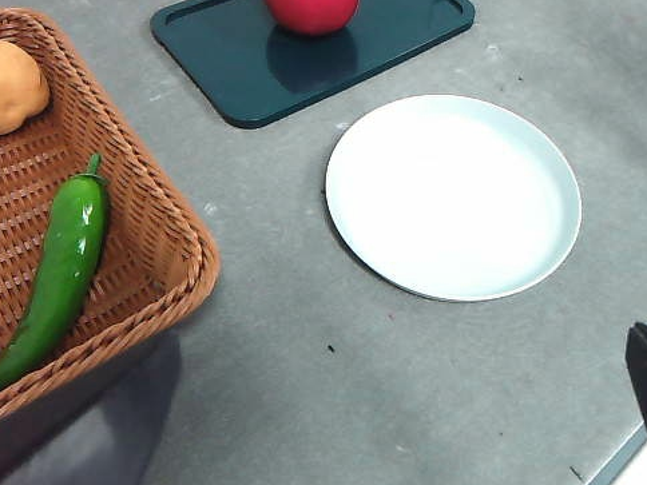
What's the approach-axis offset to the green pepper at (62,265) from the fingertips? 8 in.
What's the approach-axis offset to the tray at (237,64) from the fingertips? 16 in.
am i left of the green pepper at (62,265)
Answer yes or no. No.
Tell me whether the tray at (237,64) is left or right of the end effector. Left.
